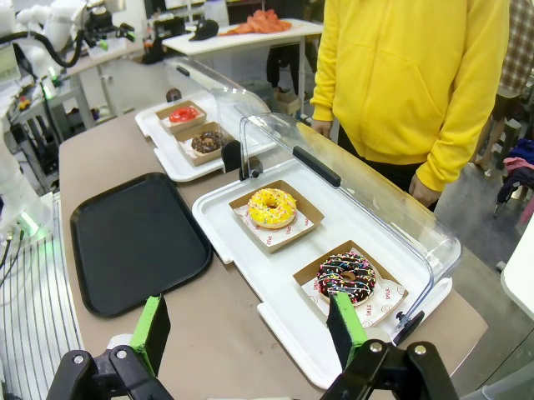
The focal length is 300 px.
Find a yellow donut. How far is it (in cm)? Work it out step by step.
Position in the image: (271, 206)
Edges: (249, 208), (296, 208)
Span in the image = 296 − 249 = 47 px
Real span ≈ 9.0 cm
Depth = focal length × real span ÷ span in the image = 300 × 9.0 ÷ 47 = 57.4 cm
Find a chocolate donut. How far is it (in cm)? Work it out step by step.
Position in the image: (210, 141)
Edges: (192, 147), (222, 136)
Span in the image = √((222 − 192)² + (147 − 136)²) = 32 px
Real span ≈ 8.5 cm
Depth = focal length × real span ÷ span in the image = 300 × 8.5 ÷ 32 = 79.7 cm
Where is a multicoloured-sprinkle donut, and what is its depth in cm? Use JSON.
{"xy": [347, 272], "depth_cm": 45.0}
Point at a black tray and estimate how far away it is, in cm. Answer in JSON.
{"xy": [139, 243], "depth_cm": 56.5}
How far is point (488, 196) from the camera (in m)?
1.848
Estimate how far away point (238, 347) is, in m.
0.416
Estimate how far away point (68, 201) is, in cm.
66.9
